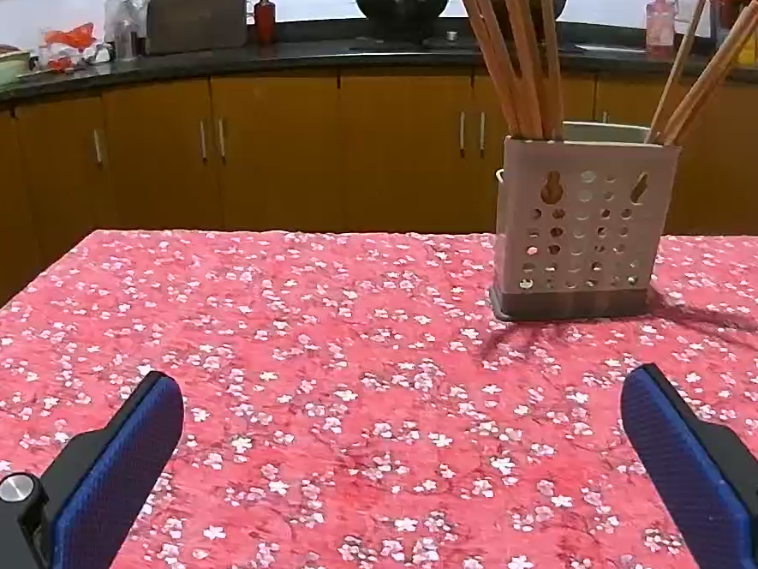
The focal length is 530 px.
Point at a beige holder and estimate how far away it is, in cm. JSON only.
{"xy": [582, 203], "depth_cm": 36.7}
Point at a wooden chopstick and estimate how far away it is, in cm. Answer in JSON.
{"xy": [677, 68], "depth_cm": 34.7}
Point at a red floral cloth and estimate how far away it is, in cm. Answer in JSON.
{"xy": [406, 524], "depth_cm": 22.5}
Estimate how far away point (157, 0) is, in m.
1.80
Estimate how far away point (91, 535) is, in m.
0.06
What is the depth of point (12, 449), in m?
0.24
